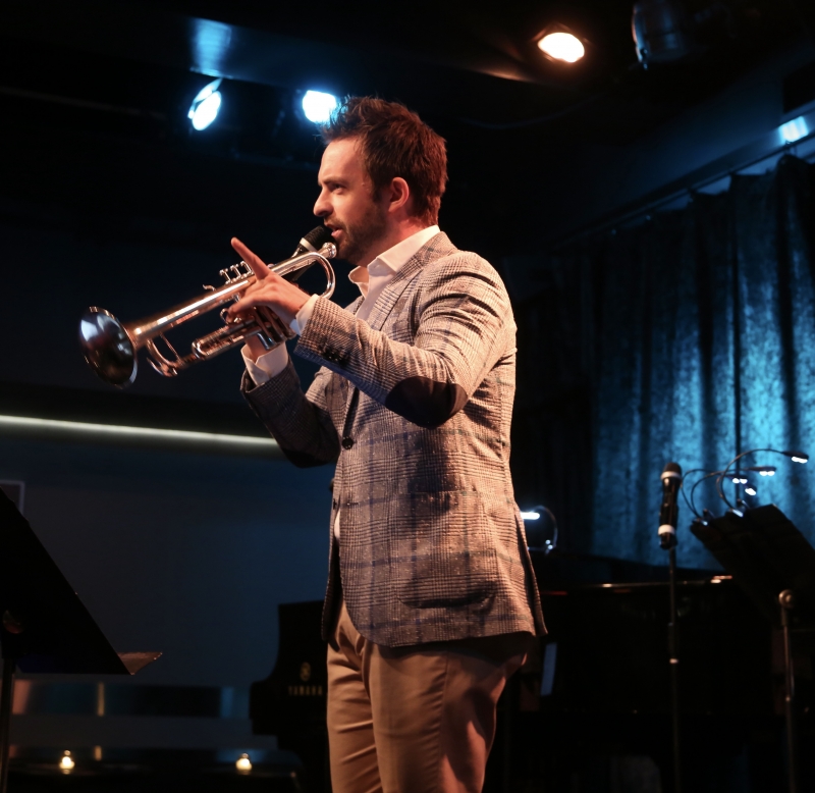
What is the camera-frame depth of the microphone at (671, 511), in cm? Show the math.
Edges: (671, 462), (667, 549)
Physical size parallel to the image plane ≈ 29.6 cm
Size in pixels = √((671 - 667)² + (549 - 462)²) = 87 px
Focal length ≈ 1070 px
Distance from the camera = focal length · physical size / size in pixels = 1070 · 29.6 / 87 = 364.0 cm
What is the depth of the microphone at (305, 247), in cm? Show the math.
Edges: (329, 229), (284, 277)
Physical size parallel to the image plane ≈ 13.5 cm
Size in pixels = √((329 - 284)² + (277 - 229)²) = 66 px
Distance from the camera = focal length · physical size / size in pixels = 1070 · 13.5 / 66 = 218.9 cm
